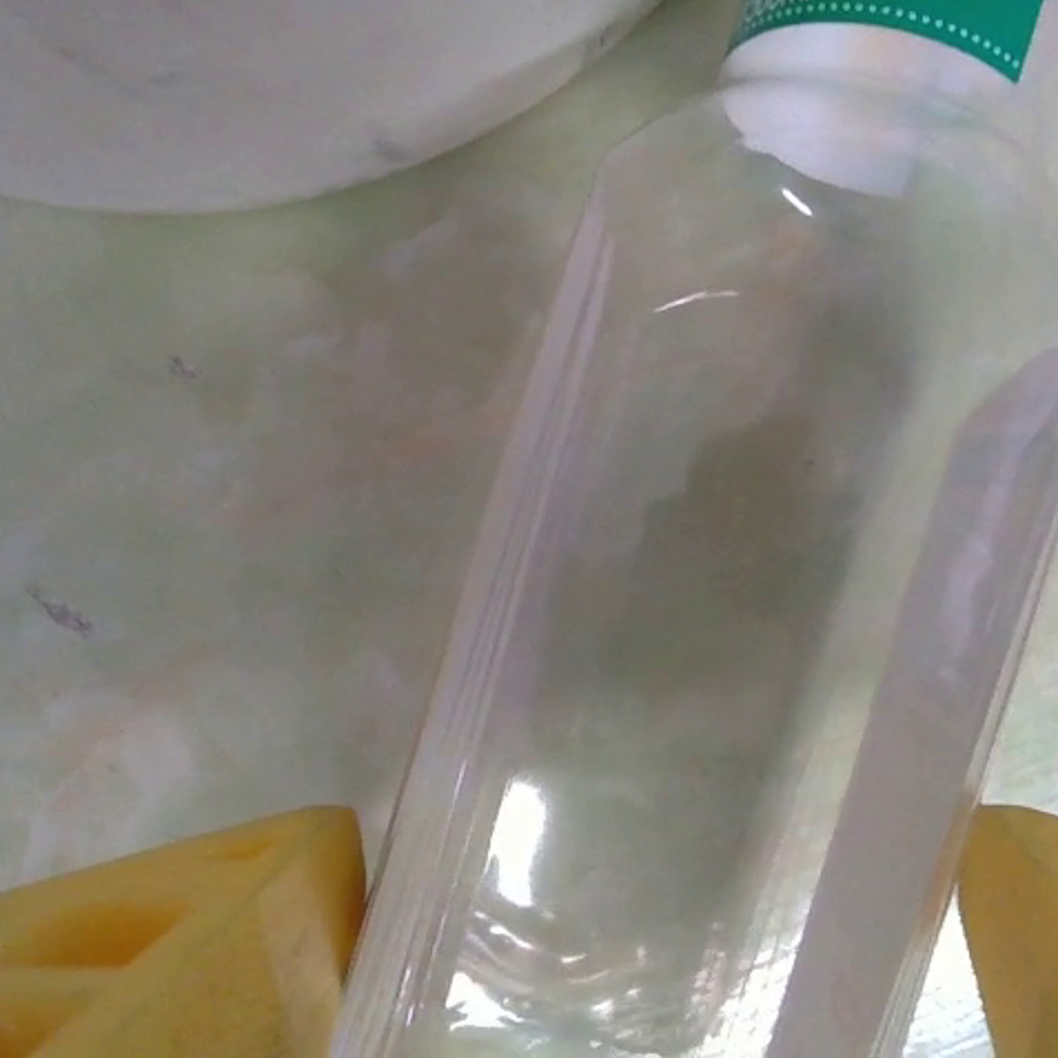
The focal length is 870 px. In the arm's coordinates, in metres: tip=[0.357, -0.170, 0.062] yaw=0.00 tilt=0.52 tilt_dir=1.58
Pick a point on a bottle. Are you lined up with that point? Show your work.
Bottle: at (779, 491)
Where the gripper would land: (663, 711)
Gap right in the picture: about 0.019 m
Gap up in the picture: about 0.036 m
Picture right, in the arm's axes = (cos(yaw), sin(yaw)) = (cos(0.00), sin(0.00)) = (1.000, 0.000)
Picture up, in the arm's axes = (-sin(yaw), cos(yaw)) = (0.000, 1.000)
Move = gap right * picture right + gap up * picture up = 0.019 * (1.000, 0.000) + 0.036 * (0.000, 1.000) = (0.019, 0.036) m
Goal = tip + move = (0.357, -0.170) + (0.019, 0.036) = (0.376, -0.134) m
Length of the move = sqrt(0.019^2 + 0.036^2) = 0.041 m
Lined up (within 0.02 m)? 0.041 >= 0.02, so no
